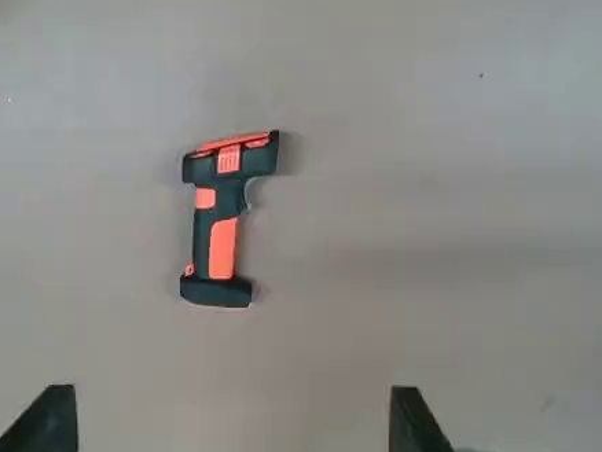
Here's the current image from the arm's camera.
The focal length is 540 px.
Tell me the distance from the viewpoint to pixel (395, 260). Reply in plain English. Somewhere near 61.5 cm.
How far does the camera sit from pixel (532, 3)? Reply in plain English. Its depth is about 57.6 cm.
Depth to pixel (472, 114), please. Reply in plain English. Somewhere near 59.2 cm.
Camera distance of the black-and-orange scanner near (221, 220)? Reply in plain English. Around 54.5 cm.
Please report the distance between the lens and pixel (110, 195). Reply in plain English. Around 58.0 cm.
